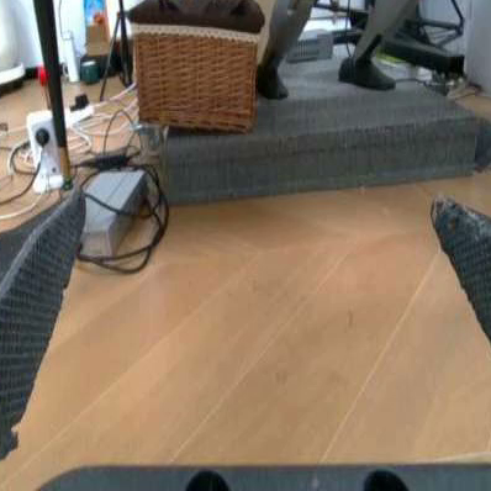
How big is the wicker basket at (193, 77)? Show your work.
Physical size ≈ 28.9 cm
Endpoints: (136, 75), (254, 81)
Size in pixels = √((254 - 136)² + (81 - 75)²) = 118 px
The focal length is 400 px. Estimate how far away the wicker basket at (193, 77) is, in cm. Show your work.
Distance = focal length × physical size / size in pixels = 400 × 28.9 / 118 = 98.0 cm
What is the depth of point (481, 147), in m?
1.002
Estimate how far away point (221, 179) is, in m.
0.987
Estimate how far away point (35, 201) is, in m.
1.099
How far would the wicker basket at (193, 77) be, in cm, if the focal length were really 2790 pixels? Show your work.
Distance = focal length × physical size / size in pixels = 2790 × 28.9 / 118 = 683.3 cm
